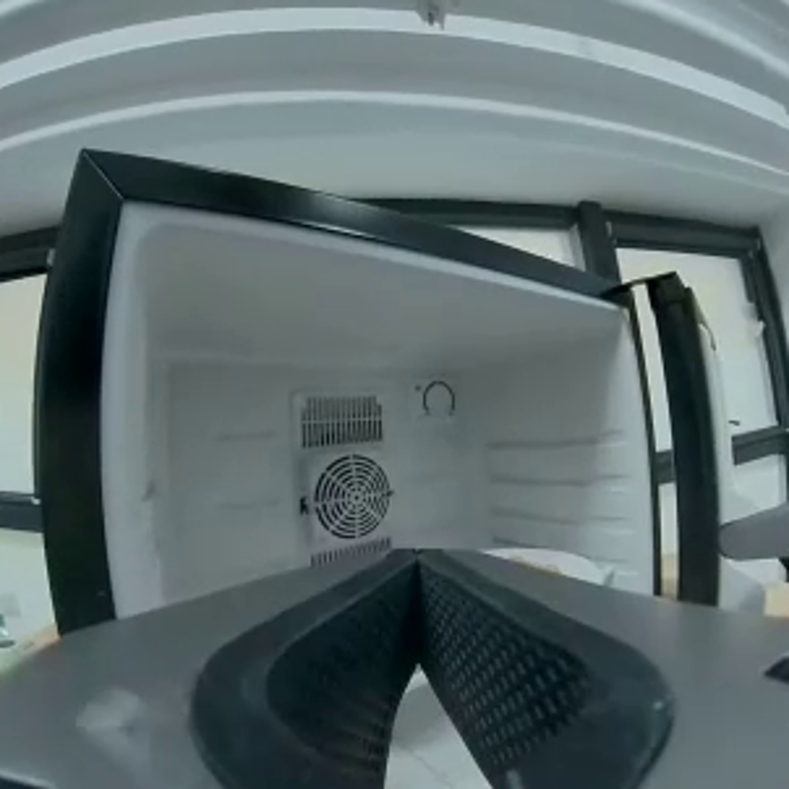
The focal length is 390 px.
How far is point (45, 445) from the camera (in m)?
0.100
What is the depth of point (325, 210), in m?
0.172
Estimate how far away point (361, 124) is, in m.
0.881
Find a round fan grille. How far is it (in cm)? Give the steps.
Pixel: (348, 497)
Edge pixels: (332, 536), (370, 459)
Size in the image = sqrt((370 - 332)^2 + (536 - 459)^2) = 86 px
True size: about 8.3 cm
Depth = focal length * true size / size in the image = 390 * 8.3 / 86 = 37.6 cm
